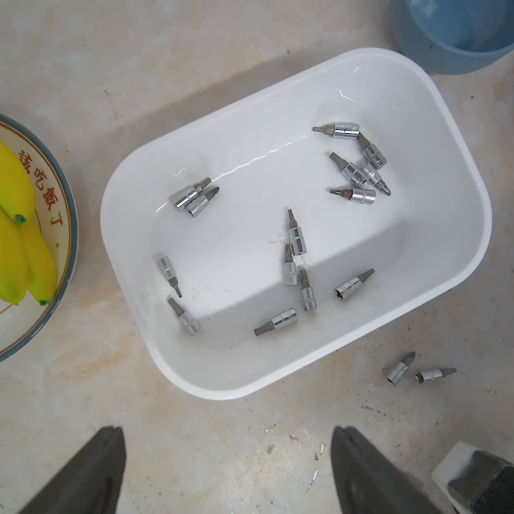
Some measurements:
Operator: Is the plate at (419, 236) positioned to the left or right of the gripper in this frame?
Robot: Right.
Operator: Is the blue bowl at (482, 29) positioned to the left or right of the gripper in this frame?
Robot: Right.
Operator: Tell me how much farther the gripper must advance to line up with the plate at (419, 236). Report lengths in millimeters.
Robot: About 156 mm.
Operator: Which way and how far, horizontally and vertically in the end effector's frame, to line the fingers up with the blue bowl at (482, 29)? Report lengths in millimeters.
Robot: Right: 226 mm, up: 147 mm.
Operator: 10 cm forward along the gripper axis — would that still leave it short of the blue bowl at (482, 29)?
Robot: Yes.
